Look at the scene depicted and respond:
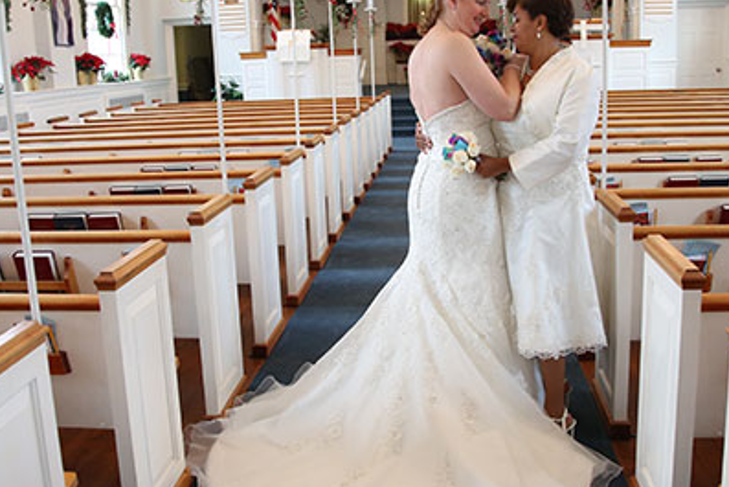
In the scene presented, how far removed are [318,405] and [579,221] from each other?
1.18 metres

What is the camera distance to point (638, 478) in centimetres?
271

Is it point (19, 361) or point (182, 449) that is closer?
point (19, 361)

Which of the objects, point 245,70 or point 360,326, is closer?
point 360,326

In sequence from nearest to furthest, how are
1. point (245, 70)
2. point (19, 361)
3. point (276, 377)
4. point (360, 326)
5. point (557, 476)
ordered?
1. point (19, 361)
2. point (557, 476)
3. point (360, 326)
4. point (276, 377)
5. point (245, 70)

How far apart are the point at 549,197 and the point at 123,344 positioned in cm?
157

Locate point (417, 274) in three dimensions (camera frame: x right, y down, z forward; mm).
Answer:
(201, 117, 3041)

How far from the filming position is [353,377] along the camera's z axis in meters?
3.01

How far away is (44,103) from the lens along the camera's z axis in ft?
35.2

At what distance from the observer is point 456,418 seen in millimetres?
2752

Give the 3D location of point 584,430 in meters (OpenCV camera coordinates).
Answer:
(0.87, 0.74, 3.20)

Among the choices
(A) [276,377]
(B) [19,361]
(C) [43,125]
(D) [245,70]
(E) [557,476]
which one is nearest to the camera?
(B) [19,361]

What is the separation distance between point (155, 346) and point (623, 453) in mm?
1764

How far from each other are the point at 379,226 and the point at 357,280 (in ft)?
4.99

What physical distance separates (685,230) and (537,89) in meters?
0.77

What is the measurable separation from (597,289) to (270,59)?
10435 mm

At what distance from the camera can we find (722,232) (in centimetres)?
298

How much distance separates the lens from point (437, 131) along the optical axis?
2980 mm

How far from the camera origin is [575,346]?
295cm

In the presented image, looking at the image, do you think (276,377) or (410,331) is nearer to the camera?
(410,331)

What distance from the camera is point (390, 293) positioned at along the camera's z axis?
314 centimetres

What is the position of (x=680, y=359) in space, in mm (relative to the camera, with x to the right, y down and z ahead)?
(881, 322, 2256)

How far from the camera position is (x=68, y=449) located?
320 centimetres
